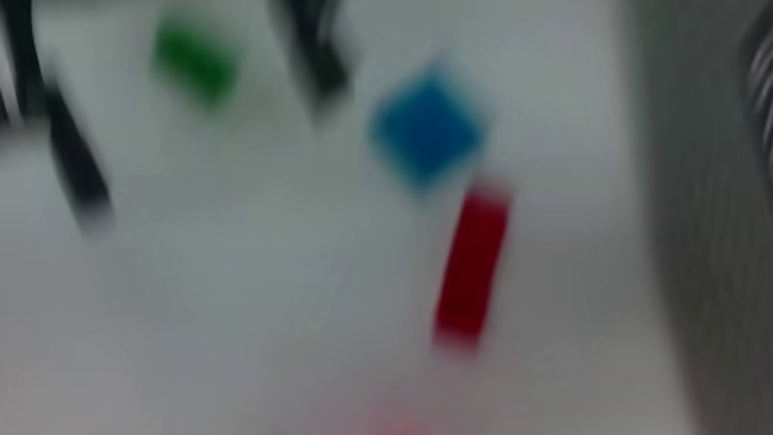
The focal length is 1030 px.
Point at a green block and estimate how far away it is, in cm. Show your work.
Location: (191, 56)
Opposite edges: (157, 33), (234, 86)
Size in pixels = √((234 − 157)² + (86 − 33)²) = 93 px
Real size ≈ 3.4 cm
Depth = focal length × real size / size in pixels = 1030 × 3.4 / 93 = 37.7 cm
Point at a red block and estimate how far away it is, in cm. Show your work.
Location: (481, 223)
Opposite edges: (456, 337), (488, 191)
Size in pixels = √((488 − 456)² + (337 − 191)²) = 149 px
Real size ≈ 5.2 cm
Depth = focal length × real size / size in pixels = 1030 × 5.2 / 149 = 35.9 cm
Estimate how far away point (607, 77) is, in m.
0.38
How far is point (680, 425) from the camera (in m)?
0.34
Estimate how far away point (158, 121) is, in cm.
37.2
